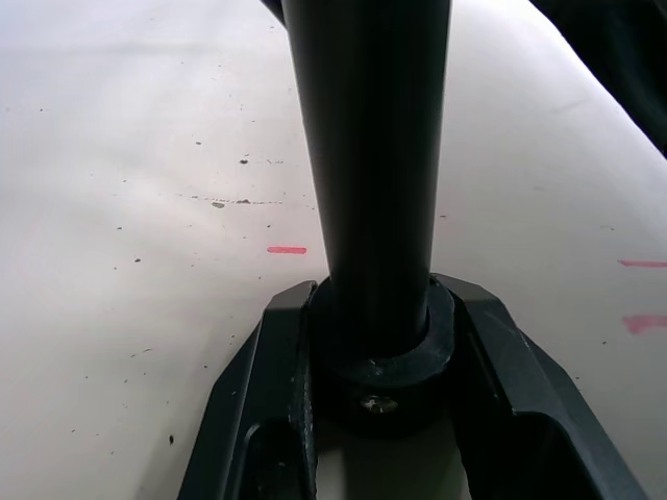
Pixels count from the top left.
(1) Depth-wise, how much farther is the surface at [217, 154] than the surface at [612, 269]? Report lengths in millimeters. Use a full sentence.
Solution: With the surface at [612, 269] set to zero depth, the surface at [217, 154] sits at 36 mm.
(2) How much distance separates the camera from the surface at [167, 127]? Report lengths in millimeters. Use a full sentence.
Solution: The surface at [167, 127] sits 158 mm from the camera.
(3) Along the optical axis, what's the offset from the surface at [604, 191] to the surface at [588, 111]? Report lengths in millimeters. Use a full sentence.
Solution: How much farther the surface at [588, 111] is than the surface at [604, 191] from the camera: 32 mm.
(4) What is the Euclidean distance between the surface at [588, 111] and the surface at [612, 269]? Report lengths in millimeters. Use a full sentence.
Solution: The estimated distance from the surface at [612, 269] to the surface at [588, 111] is 87 mm.
